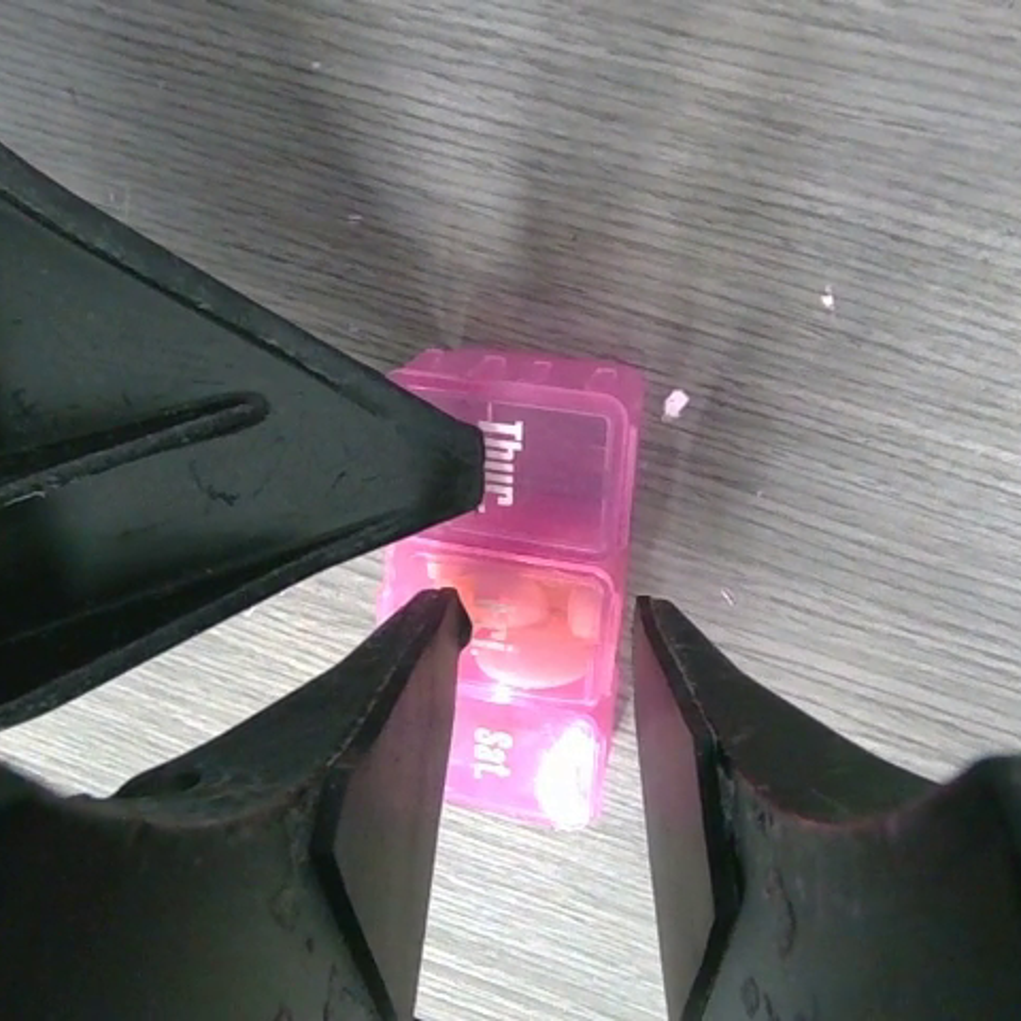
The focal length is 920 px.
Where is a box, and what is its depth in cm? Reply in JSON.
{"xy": [564, 439], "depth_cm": 13.6}
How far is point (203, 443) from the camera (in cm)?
11.3
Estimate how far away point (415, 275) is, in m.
0.15
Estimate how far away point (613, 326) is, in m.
0.15
